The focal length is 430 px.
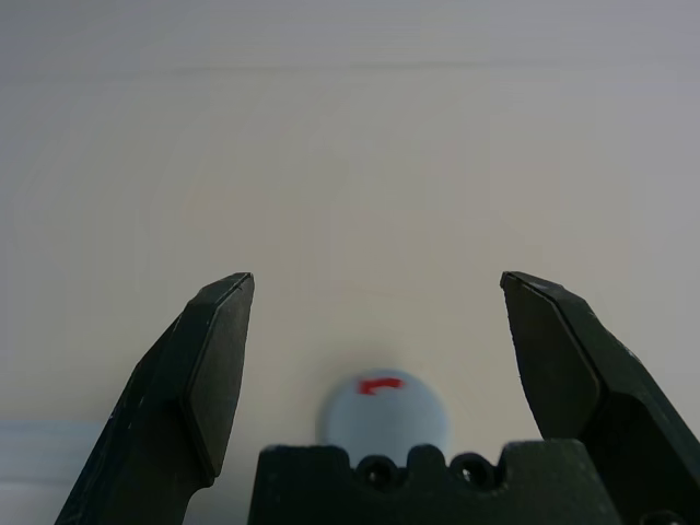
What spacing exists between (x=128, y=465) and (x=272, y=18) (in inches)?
21.45

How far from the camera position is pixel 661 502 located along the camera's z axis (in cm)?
6.7

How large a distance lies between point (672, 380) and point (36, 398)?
26.7cm

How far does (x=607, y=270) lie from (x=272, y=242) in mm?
175

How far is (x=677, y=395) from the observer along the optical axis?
0.169m

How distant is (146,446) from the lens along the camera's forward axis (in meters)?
0.072

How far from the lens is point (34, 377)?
19.5 centimetres

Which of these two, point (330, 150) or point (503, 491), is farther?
point (330, 150)

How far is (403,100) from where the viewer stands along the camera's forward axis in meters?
0.346

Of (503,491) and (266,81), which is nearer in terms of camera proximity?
(503,491)

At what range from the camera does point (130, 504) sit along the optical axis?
6.6 centimetres

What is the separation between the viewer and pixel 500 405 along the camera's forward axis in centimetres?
16.9

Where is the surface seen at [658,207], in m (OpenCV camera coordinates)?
(0.177, -0.030, 0.241)

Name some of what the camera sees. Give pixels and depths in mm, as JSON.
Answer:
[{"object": "round grey cap", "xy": [384, 412], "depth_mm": 170}]

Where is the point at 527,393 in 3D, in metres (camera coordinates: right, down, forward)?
(0.045, 0.032, 0.105)

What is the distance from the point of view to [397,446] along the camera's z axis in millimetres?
161

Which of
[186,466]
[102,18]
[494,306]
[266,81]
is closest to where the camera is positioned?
[186,466]

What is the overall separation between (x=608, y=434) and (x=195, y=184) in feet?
0.897
